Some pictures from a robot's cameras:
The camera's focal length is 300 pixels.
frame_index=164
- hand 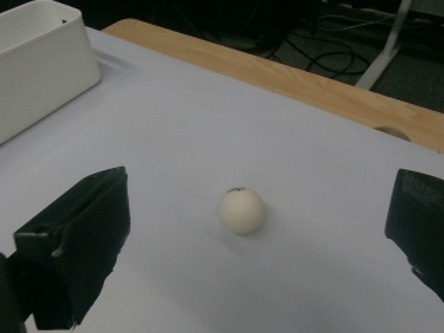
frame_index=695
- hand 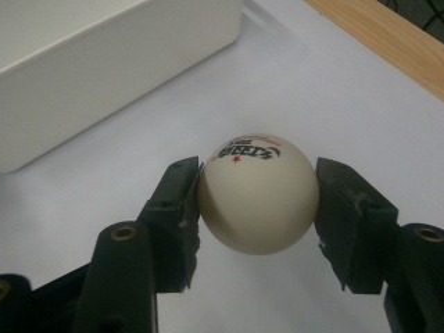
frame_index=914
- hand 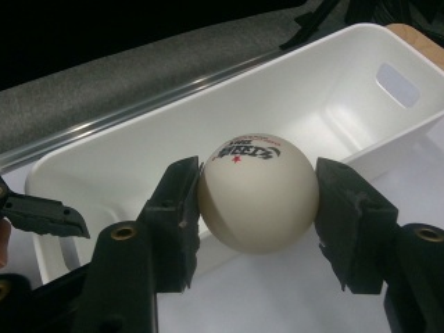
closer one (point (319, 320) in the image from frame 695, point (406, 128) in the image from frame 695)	point (319, 320) in the image from frame 695
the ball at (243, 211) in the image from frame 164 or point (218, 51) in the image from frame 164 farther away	point (218, 51) in the image from frame 164
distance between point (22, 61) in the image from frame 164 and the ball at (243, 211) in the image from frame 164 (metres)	0.296
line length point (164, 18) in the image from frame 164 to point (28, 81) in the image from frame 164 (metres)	1.384
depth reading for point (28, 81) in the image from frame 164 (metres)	0.349
